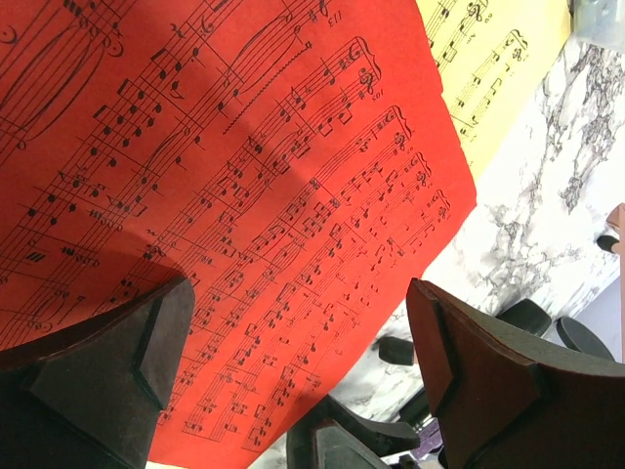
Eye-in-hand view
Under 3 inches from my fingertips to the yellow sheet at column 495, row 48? no
